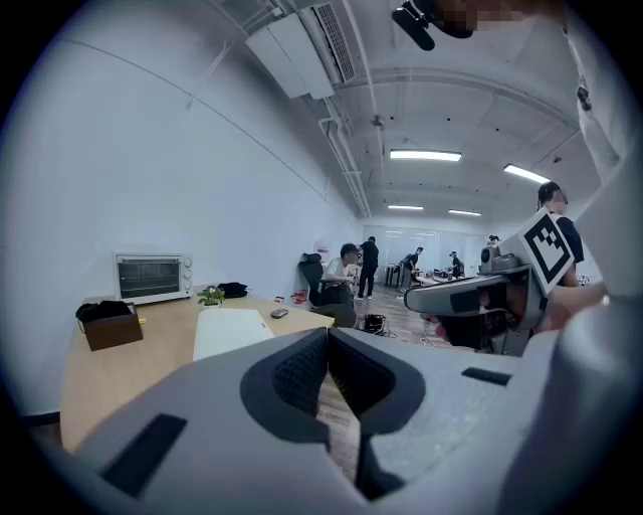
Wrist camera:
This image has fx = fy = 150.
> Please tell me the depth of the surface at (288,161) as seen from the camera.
Approx. 5.7 feet.
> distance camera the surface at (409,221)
Approx. 15.1 feet.
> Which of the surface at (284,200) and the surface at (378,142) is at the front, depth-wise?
The surface at (284,200).
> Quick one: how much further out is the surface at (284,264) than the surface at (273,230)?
Approx. 0.8 feet.
